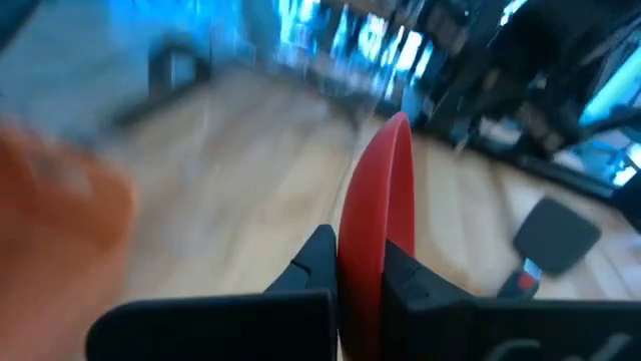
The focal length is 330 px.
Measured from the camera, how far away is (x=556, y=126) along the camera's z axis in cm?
28.2

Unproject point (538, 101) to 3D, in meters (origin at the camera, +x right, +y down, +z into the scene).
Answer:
(0.189, -0.072, 0.281)

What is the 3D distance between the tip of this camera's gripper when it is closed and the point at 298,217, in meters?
0.226

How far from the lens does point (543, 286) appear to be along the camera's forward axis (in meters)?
0.357

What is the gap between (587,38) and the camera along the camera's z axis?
24.1cm

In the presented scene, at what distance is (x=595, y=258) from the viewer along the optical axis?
428 mm

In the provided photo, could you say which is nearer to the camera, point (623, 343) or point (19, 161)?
point (623, 343)

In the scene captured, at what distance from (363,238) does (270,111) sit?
0.430 metres

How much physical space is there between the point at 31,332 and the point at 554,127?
41.3 centimetres

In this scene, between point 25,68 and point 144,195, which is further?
point 25,68

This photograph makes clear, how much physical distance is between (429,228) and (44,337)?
1.127 feet

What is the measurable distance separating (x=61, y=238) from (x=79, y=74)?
27.9cm

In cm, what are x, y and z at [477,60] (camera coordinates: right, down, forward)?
(13.6, -10.8, 28.3)

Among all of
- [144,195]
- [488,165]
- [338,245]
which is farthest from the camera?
[488,165]

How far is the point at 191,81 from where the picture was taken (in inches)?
18.62

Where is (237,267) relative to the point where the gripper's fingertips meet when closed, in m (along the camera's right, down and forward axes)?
(-0.080, 0.050, 0.159)

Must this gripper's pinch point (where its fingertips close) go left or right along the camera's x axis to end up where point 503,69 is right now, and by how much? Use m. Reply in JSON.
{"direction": "right", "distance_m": 0.147}

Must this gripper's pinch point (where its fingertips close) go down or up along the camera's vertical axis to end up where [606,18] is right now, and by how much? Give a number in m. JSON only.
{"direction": "up", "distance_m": 0.137}

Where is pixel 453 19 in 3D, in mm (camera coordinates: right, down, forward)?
(119, -150, 293)

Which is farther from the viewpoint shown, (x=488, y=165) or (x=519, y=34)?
(x=488, y=165)

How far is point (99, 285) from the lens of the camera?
18.7 centimetres

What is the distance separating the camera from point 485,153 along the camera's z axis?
1.890 feet

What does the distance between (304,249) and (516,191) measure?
1.742 feet

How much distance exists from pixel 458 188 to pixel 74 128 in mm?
478

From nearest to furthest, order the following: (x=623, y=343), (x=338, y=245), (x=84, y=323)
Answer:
(x=623, y=343) → (x=338, y=245) → (x=84, y=323)

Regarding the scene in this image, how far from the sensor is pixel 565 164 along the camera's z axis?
0.613 meters

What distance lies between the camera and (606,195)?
0.569 meters
